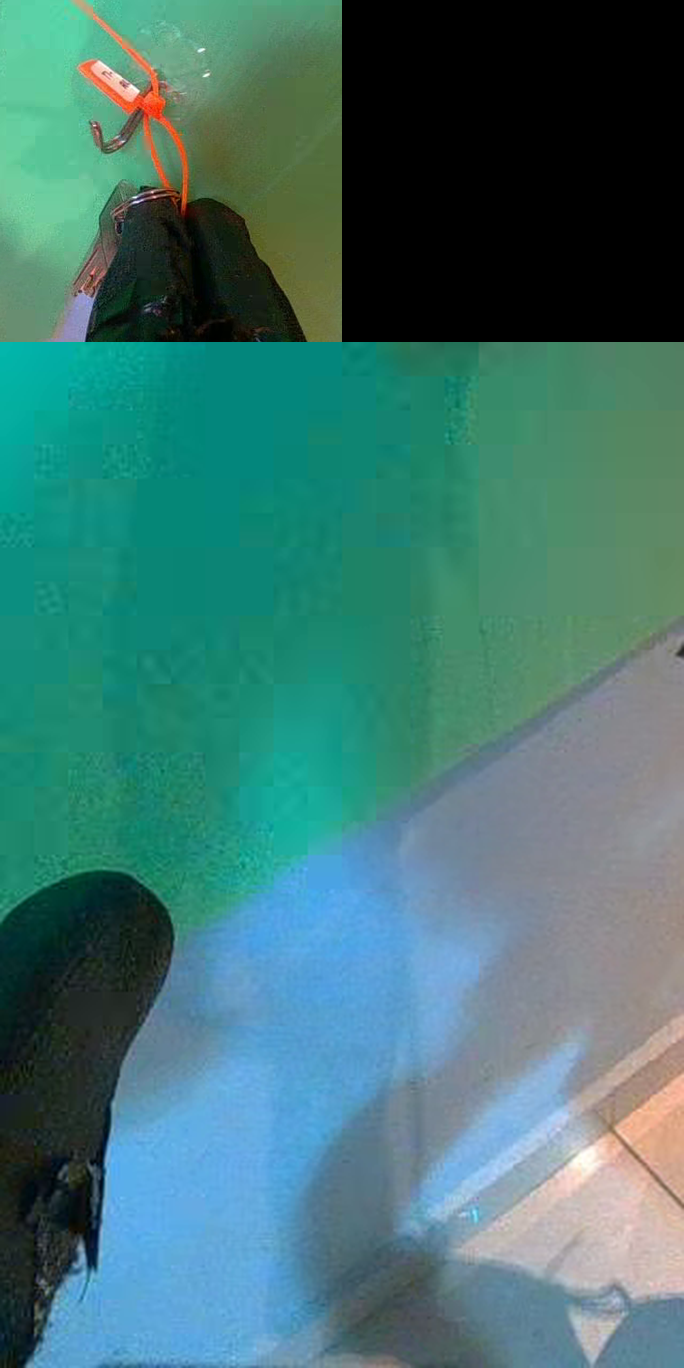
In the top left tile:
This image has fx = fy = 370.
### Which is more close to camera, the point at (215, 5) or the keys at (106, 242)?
The point at (215, 5)

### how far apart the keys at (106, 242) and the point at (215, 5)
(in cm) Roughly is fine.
7 centimetres

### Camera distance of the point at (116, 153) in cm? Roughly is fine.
11 centimetres

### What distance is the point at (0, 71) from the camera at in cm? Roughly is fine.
13 centimetres

